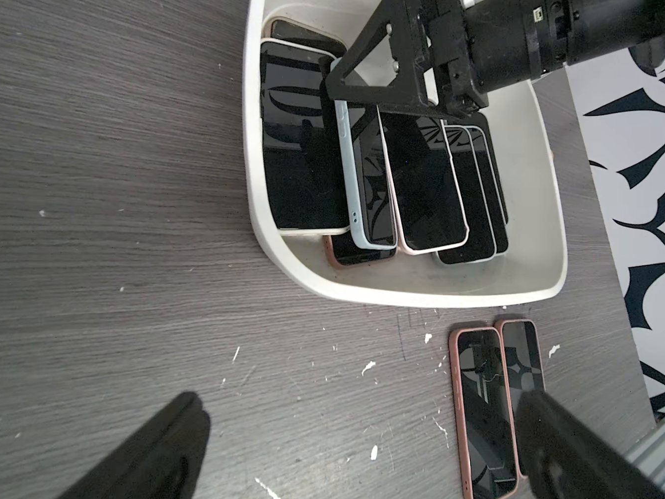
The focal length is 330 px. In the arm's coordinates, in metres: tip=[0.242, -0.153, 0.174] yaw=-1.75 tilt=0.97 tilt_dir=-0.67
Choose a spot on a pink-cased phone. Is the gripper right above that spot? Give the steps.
Pink-cased phone: pixel (454, 336)
Where the gripper would land: (219, 378)
Offset right in the picture ~ 0.222 m
Offset up in the picture ~ 0.028 m
Picture right, in the arm's axes = (cos(yaw), sin(yaw)) = (cos(-1.75), sin(-1.75)) = (-0.178, -0.984)
Picture up, in the arm's axes = (-sin(yaw), cos(yaw)) = (0.984, -0.178)
Move = offset right * picture right + offset up * picture up = 0.222 * (-0.178, -0.984) + 0.028 * (0.984, -0.178) = (-0.012, -0.223) m
New position = tip + move = (0.242, -0.153) + (-0.012, -0.223) = (0.230, -0.376) m
Length of the move = sqrt((-0.012)**2 + (-0.223)**2) = 0.223 m
Lined up (within 0.02 m)? 0.223 >= 0.02, so no
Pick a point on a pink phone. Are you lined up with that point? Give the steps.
Pink phone: pixel (477, 357)
Where the gripper would land: (219, 378)
Offset right in the picture ~ 0.256 m
Offset up in the picture ~ 0.010 m
Picture right, in the arm's axes = (cos(yaw), sin(yaw)) = (cos(-1.75), sin(-1.75)) = (-0.178, -0.984)
Picture up, in the arm's axes = (-sin(yaw), cos(yaw)) = (0.984, -0.178)
Move = offset right * picture right + offset up * picture up = 0.256 * (-0.178, -0.984) + 0.010 * (0.984, -0.178) = (-0.036, -0.254) m
New position = tip + move = (0.242, -0.153) + (-0.036, -0.254) = (0.206, -0.407) m
Length of the move = sqrt((-0.036)**2 + (-0.254)**2) = 0.257 m
Lined up (within 0.02 m)? 0.257 >= 0.02, so no
